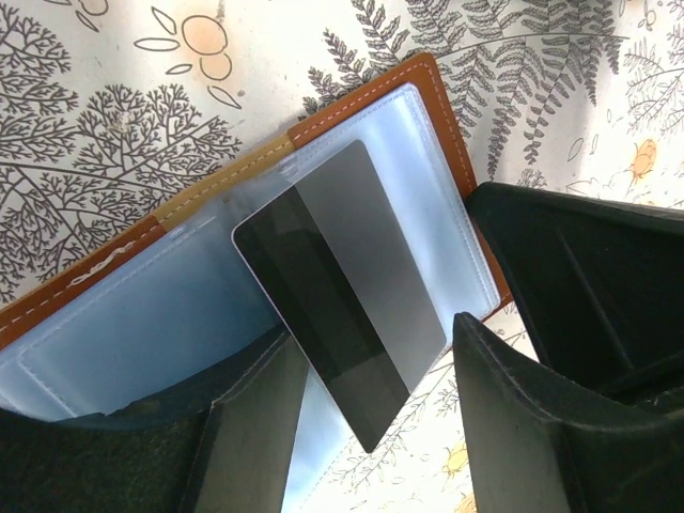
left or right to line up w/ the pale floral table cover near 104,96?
left
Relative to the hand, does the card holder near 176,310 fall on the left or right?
left
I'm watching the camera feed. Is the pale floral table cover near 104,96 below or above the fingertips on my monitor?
above
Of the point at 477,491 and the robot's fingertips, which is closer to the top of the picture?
the robot's fingertips
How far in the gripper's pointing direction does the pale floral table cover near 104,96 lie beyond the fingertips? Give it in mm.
20
